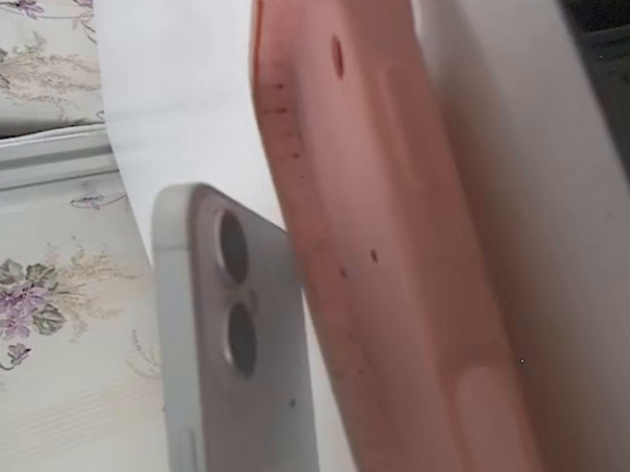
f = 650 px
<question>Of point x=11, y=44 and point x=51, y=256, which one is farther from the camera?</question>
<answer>point x=51, y=256</answer>
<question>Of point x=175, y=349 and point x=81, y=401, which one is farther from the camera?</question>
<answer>point x=81, y=401</answer>
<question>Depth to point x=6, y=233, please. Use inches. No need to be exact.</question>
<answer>26 inches</answer>
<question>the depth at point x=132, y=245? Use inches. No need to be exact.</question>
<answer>27 inches</answer>
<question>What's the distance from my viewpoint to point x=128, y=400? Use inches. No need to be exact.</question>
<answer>25 inches</answer>
